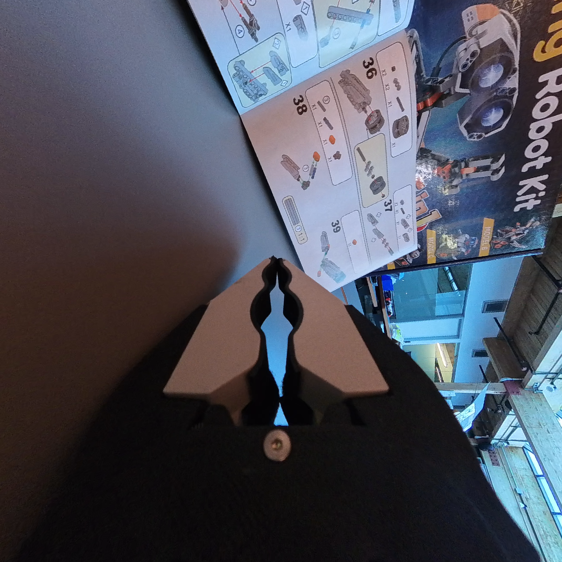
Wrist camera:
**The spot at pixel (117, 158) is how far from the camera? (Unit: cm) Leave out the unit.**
8.3

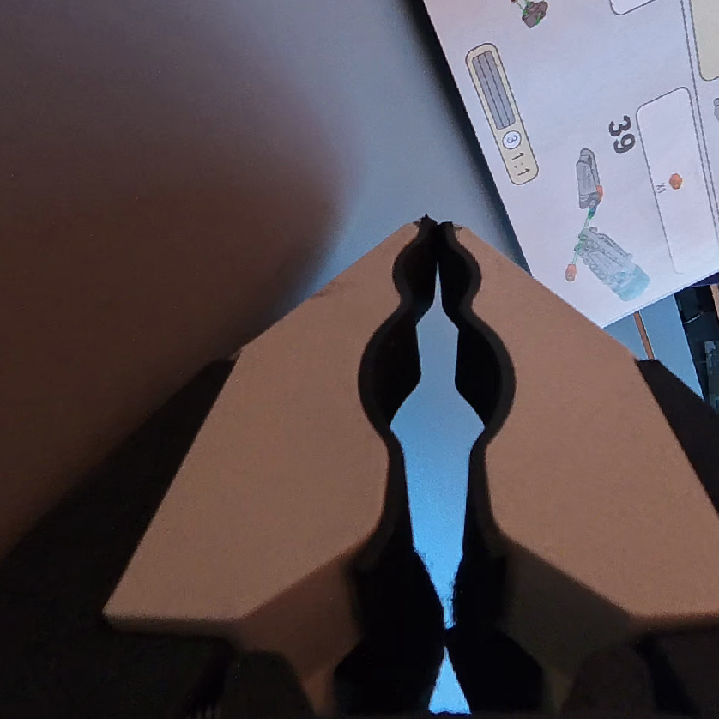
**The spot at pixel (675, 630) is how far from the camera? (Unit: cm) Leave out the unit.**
6.3

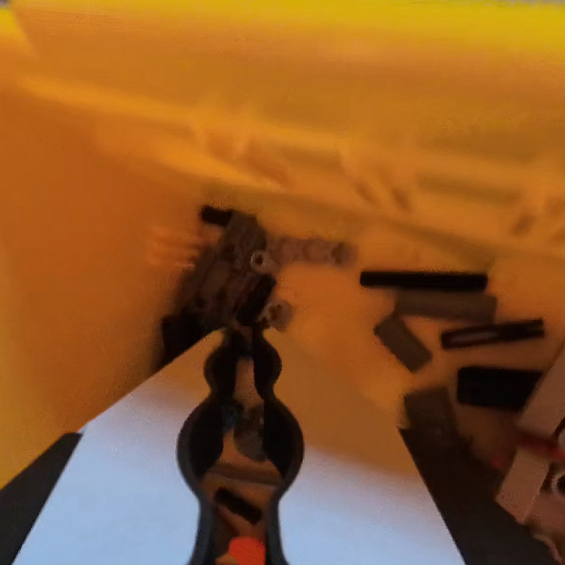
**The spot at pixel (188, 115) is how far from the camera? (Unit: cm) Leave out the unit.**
8.1

